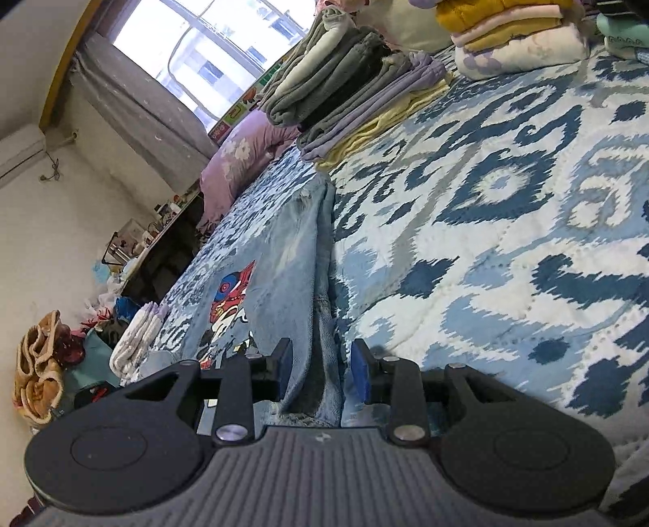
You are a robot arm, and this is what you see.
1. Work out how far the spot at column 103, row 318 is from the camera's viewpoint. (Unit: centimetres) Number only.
127.7
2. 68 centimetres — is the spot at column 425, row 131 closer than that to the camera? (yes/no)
Yes
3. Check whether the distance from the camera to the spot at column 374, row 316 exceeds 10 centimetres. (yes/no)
Yes
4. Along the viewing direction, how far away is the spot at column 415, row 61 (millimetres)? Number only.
362
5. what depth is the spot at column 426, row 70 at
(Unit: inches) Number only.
14.1
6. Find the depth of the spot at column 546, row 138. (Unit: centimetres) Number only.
15.4
